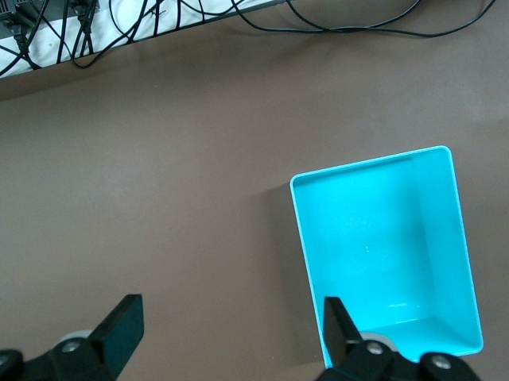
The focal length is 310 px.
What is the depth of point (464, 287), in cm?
47.2
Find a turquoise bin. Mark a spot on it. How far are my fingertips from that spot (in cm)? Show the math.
Where the fingertips would meet: pixel (236, 303), depth ≈ 16.4 cm
Turquoise bin: pixel (380, 222), depth ≈ 55.5 cm
Forward = object depth - fingertip depth = 55.5 - 16.4 = 39.1 cm
Right of the fingertips ≈ 23.5 cm
Down from the fingertips ≈ -0.4 cm
Straight-line distance = √(forward² + right² + down²) = √(39.1² + 23.5² + (-0.4)²) = 45.6 cm
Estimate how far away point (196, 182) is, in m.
0.568
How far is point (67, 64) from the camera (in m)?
0.569
